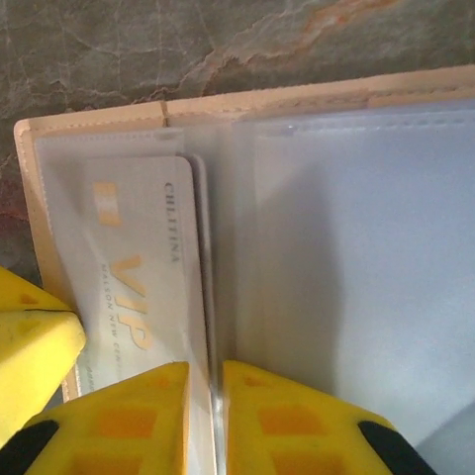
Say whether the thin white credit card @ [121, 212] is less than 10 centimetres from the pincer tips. Yes.
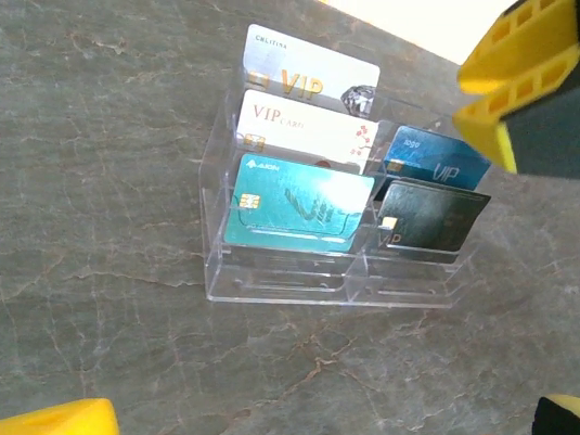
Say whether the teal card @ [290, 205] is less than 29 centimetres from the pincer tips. Yes.
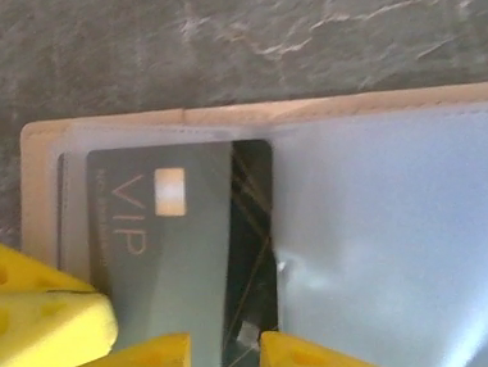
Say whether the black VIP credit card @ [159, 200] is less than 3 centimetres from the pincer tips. No.
